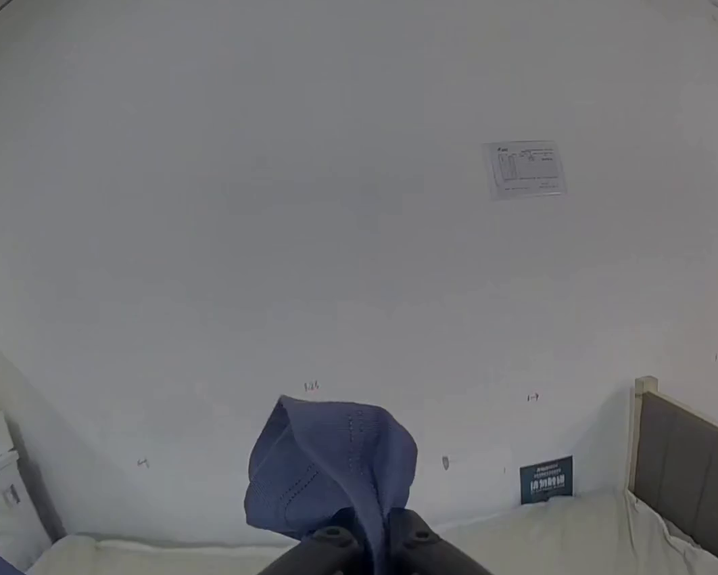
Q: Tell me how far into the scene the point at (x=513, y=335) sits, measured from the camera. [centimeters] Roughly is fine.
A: 98 cm
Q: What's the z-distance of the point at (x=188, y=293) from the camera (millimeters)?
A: 1042 mm
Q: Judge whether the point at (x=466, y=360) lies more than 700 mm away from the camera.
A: yes
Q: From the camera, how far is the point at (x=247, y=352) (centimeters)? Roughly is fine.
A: 103 cm
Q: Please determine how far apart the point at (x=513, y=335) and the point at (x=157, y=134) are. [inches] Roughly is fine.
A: 48 in
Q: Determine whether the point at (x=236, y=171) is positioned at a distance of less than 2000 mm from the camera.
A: yes
